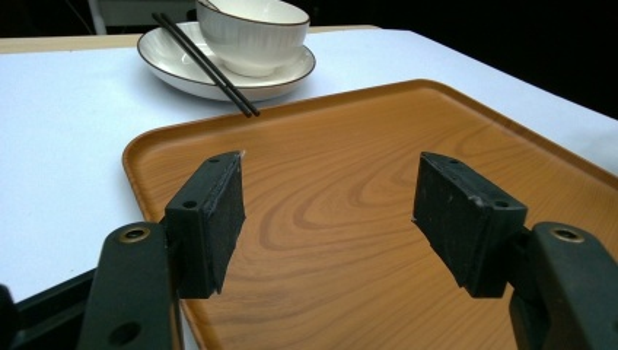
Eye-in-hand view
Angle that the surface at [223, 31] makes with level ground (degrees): 84°
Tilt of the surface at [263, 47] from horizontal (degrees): 73°
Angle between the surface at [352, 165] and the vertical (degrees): 89°
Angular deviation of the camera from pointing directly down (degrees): 50°
